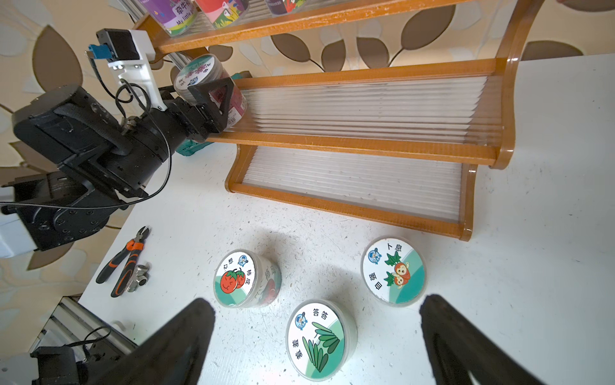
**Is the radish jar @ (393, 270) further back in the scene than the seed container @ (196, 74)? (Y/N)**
N.

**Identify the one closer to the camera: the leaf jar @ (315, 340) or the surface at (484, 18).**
The leaf jar @ (315, 340).

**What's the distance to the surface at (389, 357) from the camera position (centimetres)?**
30.9 cm.

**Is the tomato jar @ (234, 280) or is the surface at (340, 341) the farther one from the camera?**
The tomato jar @ (234, 280).

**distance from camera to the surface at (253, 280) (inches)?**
13.1 in.

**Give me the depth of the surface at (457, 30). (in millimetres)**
426 mm.

